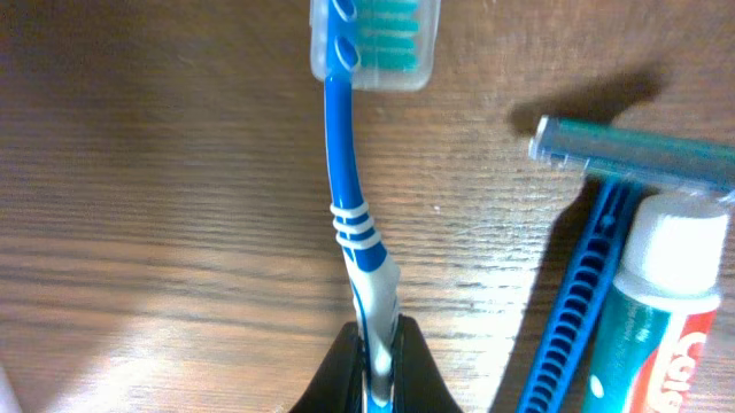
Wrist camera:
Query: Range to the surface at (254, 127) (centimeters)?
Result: 10.4 cm
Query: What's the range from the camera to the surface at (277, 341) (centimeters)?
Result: 12.7 cm
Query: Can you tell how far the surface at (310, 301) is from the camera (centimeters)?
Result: 12.1 cm
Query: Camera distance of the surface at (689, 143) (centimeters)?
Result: 7.8 cm
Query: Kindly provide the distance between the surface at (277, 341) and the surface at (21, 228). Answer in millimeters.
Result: 92 mm
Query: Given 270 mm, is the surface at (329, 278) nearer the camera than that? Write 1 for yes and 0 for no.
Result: 1
